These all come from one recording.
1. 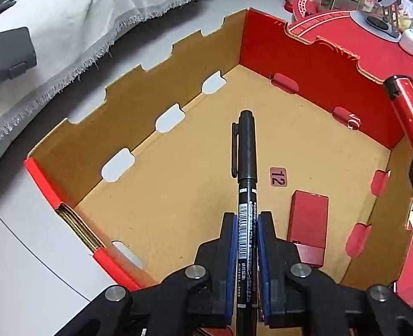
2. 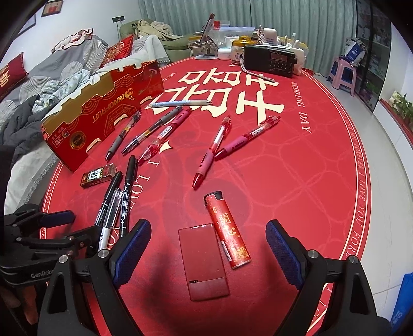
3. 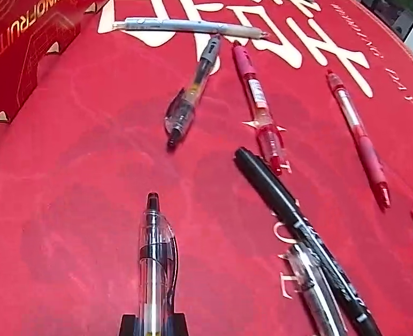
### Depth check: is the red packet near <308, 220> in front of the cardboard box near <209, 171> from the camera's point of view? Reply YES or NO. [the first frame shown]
YES

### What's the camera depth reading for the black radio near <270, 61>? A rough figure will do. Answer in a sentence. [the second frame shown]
It's about 36 cm away.

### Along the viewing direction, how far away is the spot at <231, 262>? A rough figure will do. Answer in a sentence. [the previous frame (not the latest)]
That's 12 cm.

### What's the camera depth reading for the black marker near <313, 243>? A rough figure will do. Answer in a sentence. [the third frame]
I'd estimate 15 cm.

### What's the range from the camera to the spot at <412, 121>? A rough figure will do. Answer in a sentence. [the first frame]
That's 8 cm.

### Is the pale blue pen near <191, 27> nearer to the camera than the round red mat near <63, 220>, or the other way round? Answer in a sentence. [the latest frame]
The round red mat is closer to the camera.

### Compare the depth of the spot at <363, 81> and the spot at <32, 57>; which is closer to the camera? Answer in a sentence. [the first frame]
That's the spot at <363, 81>.

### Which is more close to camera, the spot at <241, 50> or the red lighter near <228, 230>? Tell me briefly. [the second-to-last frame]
The red lighter near <228, 230>.

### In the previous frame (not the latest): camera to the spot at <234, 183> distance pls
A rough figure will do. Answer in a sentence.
Its depth is about 18 cm.

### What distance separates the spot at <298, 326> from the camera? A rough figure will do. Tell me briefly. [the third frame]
Roughly 13 cm.

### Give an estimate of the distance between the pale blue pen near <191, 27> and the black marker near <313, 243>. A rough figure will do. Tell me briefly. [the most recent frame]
21 cm or so.

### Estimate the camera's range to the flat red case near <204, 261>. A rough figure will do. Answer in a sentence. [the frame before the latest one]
The depth is 12 cm.

